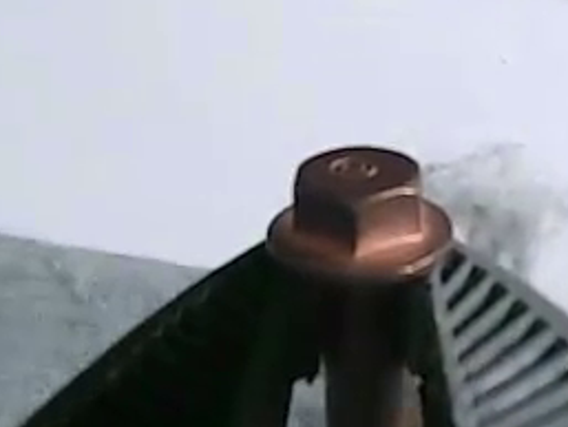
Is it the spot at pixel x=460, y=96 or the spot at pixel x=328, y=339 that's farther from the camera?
The spot at pixel x=460, y=96.
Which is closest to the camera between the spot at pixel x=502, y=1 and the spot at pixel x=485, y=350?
It looks like the spot at pixel x=485, y=350 is nearer.
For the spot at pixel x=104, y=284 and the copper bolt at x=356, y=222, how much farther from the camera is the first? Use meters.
It's 0.362 m farther away.
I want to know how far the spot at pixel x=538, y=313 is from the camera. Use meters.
That's 0.103 m.
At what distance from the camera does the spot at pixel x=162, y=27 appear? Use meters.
The camera is 0.462 m from the spot at pixel x=162, y=27.
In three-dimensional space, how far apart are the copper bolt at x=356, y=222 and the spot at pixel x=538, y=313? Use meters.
They're about 0.022 m apart.
